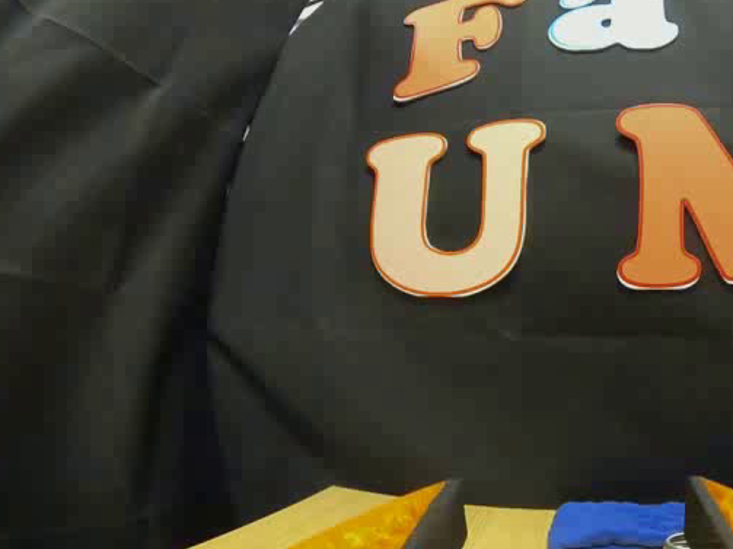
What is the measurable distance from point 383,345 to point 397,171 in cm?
32.4

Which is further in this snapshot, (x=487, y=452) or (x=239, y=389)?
(x=239, y=389)

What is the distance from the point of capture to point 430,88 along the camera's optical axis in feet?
2.67

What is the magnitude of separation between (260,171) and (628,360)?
30.71 inches

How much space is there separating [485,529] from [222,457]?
54.4cm

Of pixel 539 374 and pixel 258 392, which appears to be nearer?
pixel 539 374

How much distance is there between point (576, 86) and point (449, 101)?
0.746 ft

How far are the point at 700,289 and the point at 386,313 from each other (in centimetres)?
46.1

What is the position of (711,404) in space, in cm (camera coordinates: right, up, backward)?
(44.5, -20.5, -47.2)

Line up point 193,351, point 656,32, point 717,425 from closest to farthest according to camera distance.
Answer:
point 717,425 < point 656,32 < point 193,351

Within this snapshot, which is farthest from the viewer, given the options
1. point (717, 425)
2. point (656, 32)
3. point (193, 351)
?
point (193, 351)

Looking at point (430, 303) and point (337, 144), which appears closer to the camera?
point (430, 303)

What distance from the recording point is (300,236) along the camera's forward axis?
0.83m

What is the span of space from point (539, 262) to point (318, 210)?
413 millimetres

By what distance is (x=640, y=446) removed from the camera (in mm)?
516

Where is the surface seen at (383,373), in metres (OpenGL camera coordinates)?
(0.021, -0.171, -0.713)

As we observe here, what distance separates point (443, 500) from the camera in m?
0.13

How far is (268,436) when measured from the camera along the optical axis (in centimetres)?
81.1

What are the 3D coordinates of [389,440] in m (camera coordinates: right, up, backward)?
(0.020, -0.293, -0.702)

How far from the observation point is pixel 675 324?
503mm

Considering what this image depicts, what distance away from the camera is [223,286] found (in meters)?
0.88

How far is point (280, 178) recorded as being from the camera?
35.20 inches

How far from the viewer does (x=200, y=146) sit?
0.89 m
